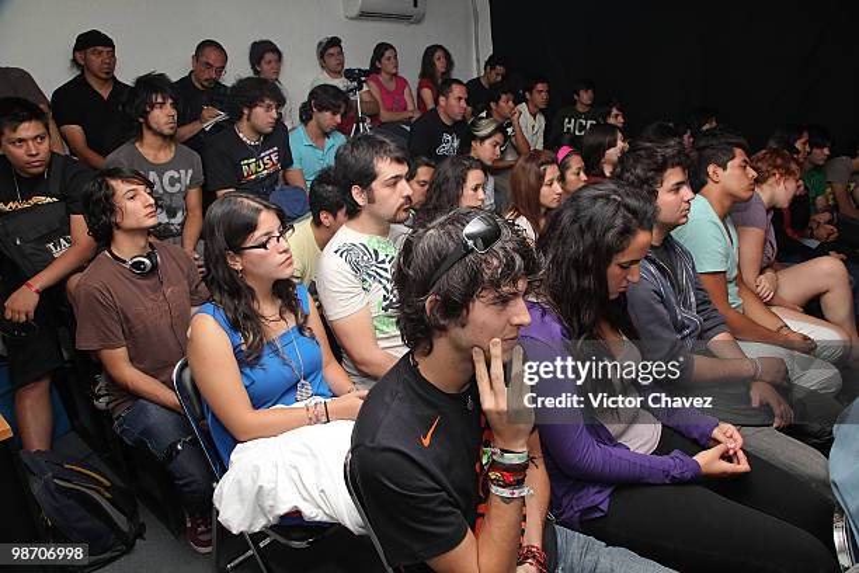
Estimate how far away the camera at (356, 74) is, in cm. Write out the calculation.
Edge pixels: (343, 73), (369, 74)
Actual size ≈ 18.1 cm
Size in pixels = √((369 − 343)² + (74 − 73)²) = 26 px
Focal length ≈ 670 px
Distance = focal length × actual size ÷ size in pixels = 670 × 18.1 ÷ 26 = 466.4 cm
